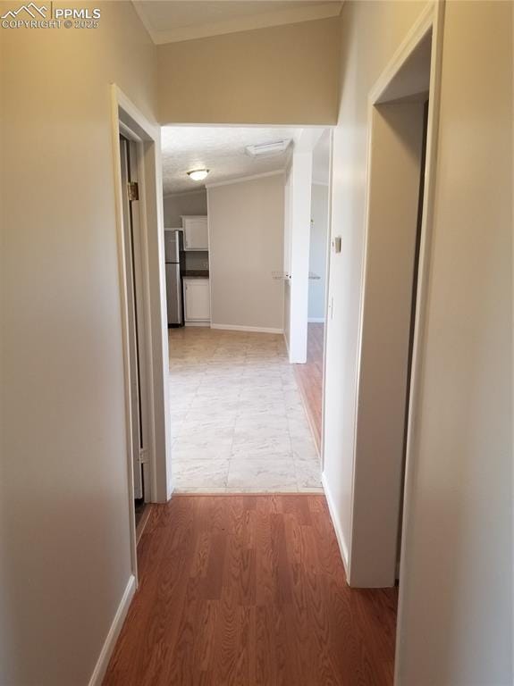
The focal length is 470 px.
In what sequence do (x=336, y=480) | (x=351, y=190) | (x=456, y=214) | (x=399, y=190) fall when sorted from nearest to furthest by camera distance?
(x=456, y=214), (x=399, y=190), (x=351, y=190), (x=336, y=480)

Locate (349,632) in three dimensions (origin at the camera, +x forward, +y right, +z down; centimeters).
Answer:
(181, 36, 112)

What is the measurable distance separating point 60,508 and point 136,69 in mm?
1737

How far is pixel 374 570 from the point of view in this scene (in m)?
2.04

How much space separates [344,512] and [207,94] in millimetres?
2177

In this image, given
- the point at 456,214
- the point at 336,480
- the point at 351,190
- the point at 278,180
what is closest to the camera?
the point at 456,214

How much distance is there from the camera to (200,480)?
2.97 meters

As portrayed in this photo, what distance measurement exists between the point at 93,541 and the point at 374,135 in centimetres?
170

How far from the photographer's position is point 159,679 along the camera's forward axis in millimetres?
1608

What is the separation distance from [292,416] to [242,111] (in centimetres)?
249

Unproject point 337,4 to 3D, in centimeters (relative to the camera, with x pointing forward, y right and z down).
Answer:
(225, 39, -163)

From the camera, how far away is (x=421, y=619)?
1.19 meters

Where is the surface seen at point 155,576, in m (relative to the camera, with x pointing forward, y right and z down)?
(2.12, -0.46, 1.05)

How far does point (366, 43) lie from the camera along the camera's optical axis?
1.78 m

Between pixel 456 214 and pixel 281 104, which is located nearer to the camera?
pixel 456 214

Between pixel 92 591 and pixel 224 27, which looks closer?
pixel 92 591

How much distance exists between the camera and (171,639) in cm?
178

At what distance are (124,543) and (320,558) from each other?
3.07 feet

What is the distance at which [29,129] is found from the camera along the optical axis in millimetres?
1072

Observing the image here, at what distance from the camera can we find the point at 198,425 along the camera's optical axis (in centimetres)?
386

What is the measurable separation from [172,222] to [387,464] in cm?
776

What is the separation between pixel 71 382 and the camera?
1.31 metres
